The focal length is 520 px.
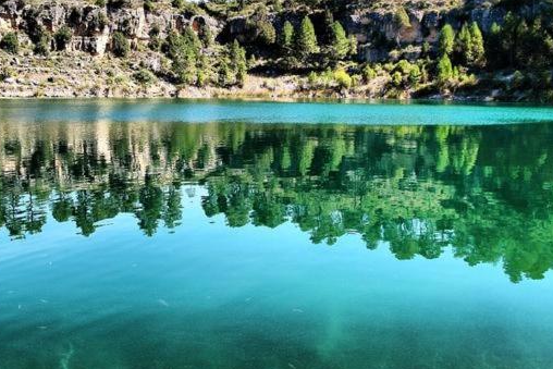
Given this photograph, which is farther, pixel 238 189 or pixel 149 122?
pixel 149 122

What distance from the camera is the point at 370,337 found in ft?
30.9

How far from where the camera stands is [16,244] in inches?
530

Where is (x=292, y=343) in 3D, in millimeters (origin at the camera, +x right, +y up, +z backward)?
(208, -2621, -9026)

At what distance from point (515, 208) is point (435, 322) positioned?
35.1 ft

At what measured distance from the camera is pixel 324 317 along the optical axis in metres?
10.2

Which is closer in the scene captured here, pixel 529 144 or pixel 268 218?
pixel 268 218

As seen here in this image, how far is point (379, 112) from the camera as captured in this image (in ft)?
222

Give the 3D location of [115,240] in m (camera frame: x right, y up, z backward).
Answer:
(-4.54, -1.55, -14.34)

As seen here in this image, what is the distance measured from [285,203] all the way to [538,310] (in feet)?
32.2

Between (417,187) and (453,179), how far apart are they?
294 cm

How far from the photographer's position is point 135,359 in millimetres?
8143

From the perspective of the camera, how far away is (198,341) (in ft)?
29.2

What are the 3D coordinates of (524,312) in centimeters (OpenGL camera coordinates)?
(461, -239, -1084)

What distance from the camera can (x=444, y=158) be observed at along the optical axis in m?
30.6

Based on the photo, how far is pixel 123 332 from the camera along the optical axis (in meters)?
9.05

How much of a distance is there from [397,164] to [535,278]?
15.8 m

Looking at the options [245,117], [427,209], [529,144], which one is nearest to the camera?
[427,209]

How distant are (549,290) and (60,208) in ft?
46.5

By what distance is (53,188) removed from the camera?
65.8ft

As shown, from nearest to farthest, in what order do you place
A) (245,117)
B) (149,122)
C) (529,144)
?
(529,144), (149,122), (245,117)

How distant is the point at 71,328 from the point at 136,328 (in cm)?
117
